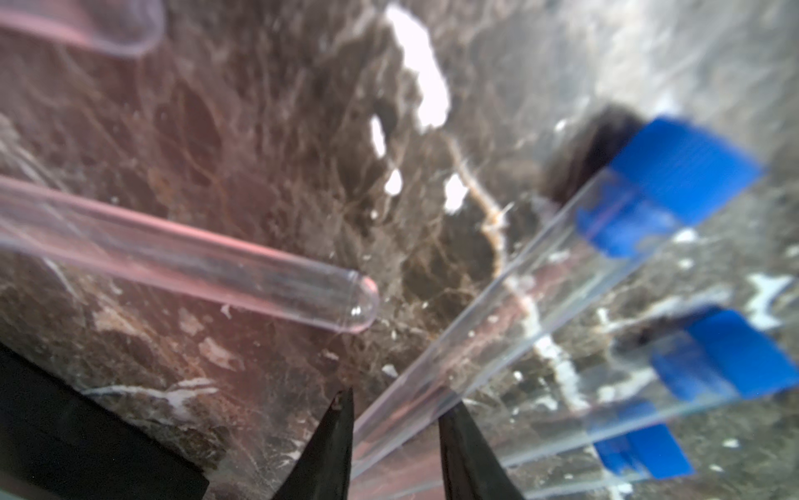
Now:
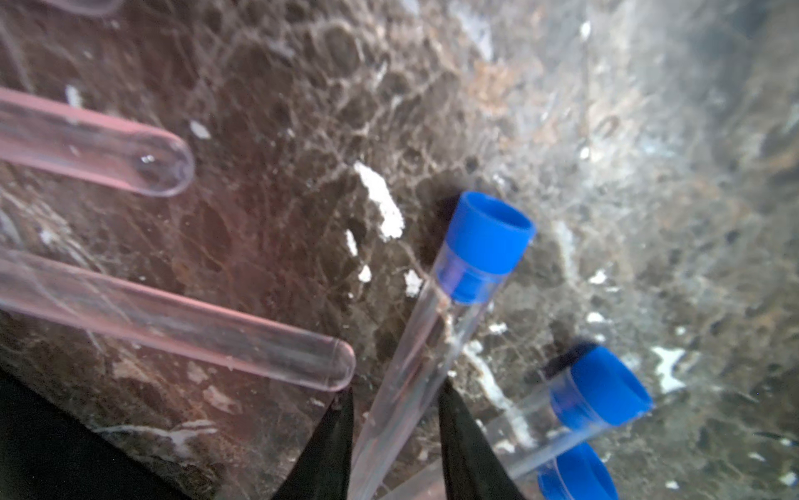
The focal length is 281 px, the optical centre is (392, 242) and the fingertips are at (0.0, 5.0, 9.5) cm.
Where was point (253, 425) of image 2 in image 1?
[257, 383]
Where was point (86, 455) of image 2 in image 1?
[78, 421]
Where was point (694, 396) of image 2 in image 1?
[787, 336]
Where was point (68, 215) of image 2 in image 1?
[10, 112]
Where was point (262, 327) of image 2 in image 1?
[265, 259]
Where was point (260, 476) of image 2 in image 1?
[267, 440]
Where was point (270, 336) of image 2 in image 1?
[274, 270]
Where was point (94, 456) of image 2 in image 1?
[85, 420]
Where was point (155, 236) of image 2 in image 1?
[124, 137]
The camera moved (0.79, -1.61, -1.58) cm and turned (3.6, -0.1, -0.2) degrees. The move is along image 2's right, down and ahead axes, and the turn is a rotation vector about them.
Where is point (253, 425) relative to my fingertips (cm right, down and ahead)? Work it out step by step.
In image 1: (257, 383)
Lens distortion: small, but non-square pixels can throw off triangulation
Depth by eye ≈ 11.5 cm
Right of the camera ≈ -5.7 cm
Down from the camera ≈ 7.0 cm
Offset = (right, down, depth) - fingertips = (-5.7, 7.0, 11.5) - (0.0, 5.0, 9.5) = (-5.7, 2.0, 2.0) cm
Would closing now pinch that exact spot? no
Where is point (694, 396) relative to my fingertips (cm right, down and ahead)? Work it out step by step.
In image 1: (787, 336)
Lens distortion: small
Corrected for the turn = (787, 336) rotated by (-3.6, 0.1, 0.2) degrees = (797, 358)
Disparity in x = 797 - 694 = 103 px
Pixels from centre = 797 - 392 = 405 px
Depth = (focal length · move right - pixels from centre · move ahead) / disparity = (281 · 0.79 - 405 · (-1.58)) / 103 = (221.99 - (-639.9)) / 103 = 861.89 / 103 = 8.4 cm
Right of the camera ≈ 9.0 cm
Down from the camera ≈ 4.3 cm
Offset = (right, down, depth) - fingertips = (9.0, 4.3, 8.4) - (0.0, 5.0, 9.5) = (9.0, -0.7, -1.1) cm
Would closing now pinch that exact spot? no
